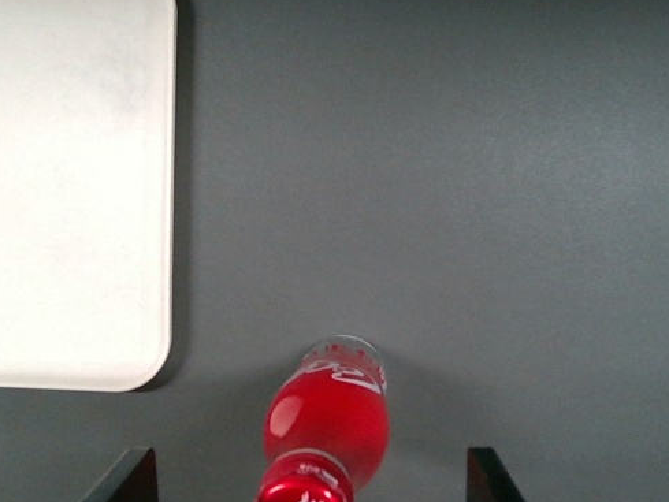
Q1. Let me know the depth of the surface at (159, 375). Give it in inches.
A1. Approx. 13 inches

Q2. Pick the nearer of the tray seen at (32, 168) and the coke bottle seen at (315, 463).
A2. The coke bottle

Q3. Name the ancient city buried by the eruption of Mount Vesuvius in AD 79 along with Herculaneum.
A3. Pompeii was buried along with Herculaneum.

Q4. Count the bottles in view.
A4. There is one bottle.

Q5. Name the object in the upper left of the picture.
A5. A white tray

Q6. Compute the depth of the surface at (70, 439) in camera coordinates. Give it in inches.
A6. Approx. 13 inches

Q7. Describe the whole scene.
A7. A plain dark grey surface fills most of the view, with a white, round-cornered tray at the upper left. A red bottle with white lettering stands near the bottom, between two dark gripper fingertips at the lower edge.

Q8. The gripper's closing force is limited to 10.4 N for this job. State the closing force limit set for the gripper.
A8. The closing force is limited to 10.4 N.

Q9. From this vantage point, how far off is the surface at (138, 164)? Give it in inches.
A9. Approx. 13 inches

